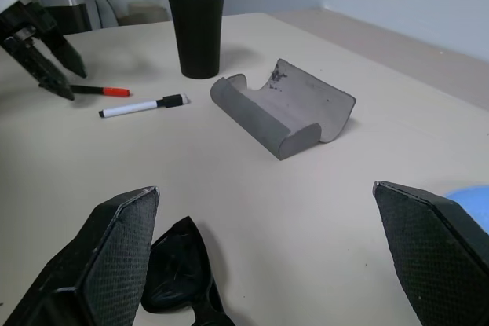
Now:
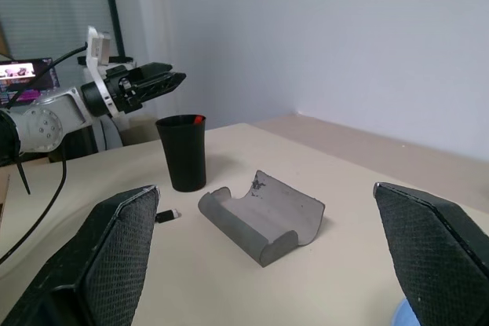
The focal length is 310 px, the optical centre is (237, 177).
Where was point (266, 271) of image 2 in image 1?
[284, 163]
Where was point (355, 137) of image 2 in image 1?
[387, 38]
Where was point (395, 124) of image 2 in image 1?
[438, 26]
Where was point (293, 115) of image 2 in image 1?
[318, 8]
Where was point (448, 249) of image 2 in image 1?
on the gripper
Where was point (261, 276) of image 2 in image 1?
[279, 167]
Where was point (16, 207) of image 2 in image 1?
[5, 80]
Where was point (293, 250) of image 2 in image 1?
[314, 147]
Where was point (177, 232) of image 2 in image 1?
[186, 118]
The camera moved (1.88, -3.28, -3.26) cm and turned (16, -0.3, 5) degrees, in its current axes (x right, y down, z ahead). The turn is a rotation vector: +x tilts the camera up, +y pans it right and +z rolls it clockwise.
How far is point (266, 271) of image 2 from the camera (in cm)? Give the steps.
Same point in image 1: (284, 163)
Lens distortion: small
Without the rotation = (284, 163) rotated by (-16, 0.3, -5) degrees = (289, 247)
Disparity in y = 247 - 271 = -24 px
Pixels from centre = 247 - 177 = 70 px
Depth = (focal length * move down - pixels from centre * move ahead) / disparity = (310 * (-3.28) - 70 * (-3.26)) / (-24) = (-1016.8 - (-228.2)) / (-24) = -788.6 / (-24) = 32.9 cm
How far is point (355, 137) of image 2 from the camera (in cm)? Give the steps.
Same point in image 1: (387, 38)
Lens distortion: small
Without the rotation = (387, 38) rotated by (-16, 0.3, -5) degrees = (368, 121)
Disparity in y = 121 - 137 = -16 px
Pixels from centre = 121 - 177 = -56 px
Depth = (focal length * move down - pixels from centre * move ahead) / disparity = (310 * (-3.28) - (-56) * (-3.26)) / (-16) = (-1016.8 - 182.56) / (-16) = -1199.36 / (-16) = 75.0 cm
